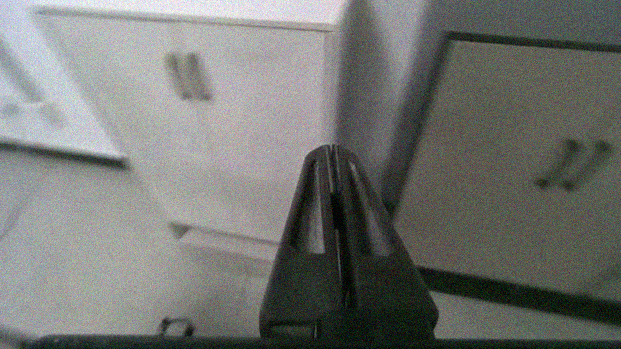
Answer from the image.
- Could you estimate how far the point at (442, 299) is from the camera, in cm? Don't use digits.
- ninety-two centimetres
